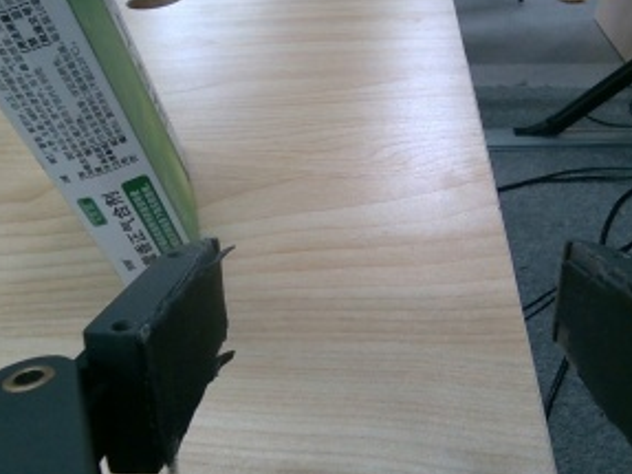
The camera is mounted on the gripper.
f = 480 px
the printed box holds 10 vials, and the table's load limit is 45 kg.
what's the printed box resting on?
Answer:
it's on a light wooden table with visible grain.
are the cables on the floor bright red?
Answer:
no, the cables on the floor are black.
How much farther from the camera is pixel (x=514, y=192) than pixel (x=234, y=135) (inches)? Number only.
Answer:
34.3
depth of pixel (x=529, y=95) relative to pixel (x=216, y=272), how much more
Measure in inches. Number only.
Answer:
52.2
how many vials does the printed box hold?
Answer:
the printed box holds 10 vials.
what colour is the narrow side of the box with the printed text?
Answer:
mostly green
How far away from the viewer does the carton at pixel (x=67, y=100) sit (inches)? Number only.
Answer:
5.0
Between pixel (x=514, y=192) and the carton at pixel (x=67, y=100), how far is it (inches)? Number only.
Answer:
44.6
